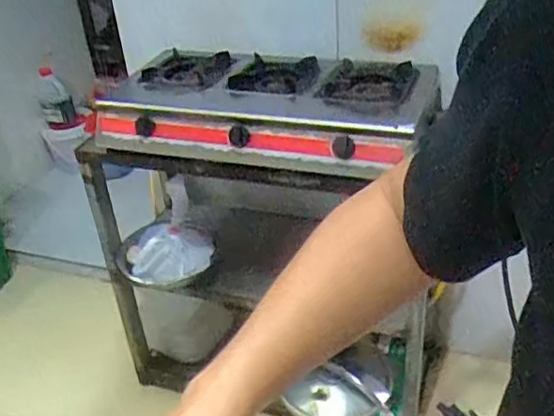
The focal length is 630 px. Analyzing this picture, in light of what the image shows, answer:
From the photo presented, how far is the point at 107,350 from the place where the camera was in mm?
1874

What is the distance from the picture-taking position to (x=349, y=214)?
48.6cm

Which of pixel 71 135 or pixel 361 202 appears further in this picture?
pixel 71 135

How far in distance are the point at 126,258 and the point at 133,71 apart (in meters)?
0.43

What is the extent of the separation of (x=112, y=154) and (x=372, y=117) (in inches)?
22.00

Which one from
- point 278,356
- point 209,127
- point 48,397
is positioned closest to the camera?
point 278,356

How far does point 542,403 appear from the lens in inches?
15.02

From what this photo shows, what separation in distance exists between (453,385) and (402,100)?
2.907 feet

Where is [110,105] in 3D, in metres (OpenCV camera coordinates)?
(-0.352, -0.216, 1.333)

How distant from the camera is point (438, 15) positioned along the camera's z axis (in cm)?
142.0

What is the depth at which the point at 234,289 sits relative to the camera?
1565mm

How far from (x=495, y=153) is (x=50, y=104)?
2462 mm

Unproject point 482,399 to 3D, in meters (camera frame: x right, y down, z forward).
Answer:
(0.565, 0.528, 1.744)

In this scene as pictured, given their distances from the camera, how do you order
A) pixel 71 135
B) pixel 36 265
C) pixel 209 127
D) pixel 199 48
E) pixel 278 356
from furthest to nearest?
1. pixel 71 135
2. pixel 36 265
3. pixel 199 48
4. pixel 209 127
5. pixel 278 356

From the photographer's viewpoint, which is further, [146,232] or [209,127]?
[146,232]

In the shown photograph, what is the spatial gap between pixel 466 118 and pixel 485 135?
0.65 inches

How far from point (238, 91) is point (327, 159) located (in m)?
0.27

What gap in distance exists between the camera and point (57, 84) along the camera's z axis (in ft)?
8.22

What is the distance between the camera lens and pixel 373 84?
1289 millimetres

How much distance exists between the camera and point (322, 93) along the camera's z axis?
50.93 inches

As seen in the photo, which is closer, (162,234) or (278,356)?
(278,356)

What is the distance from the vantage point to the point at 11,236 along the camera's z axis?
2.50 meters

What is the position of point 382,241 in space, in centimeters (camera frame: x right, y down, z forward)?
(8.0, 2.6, 47.9)
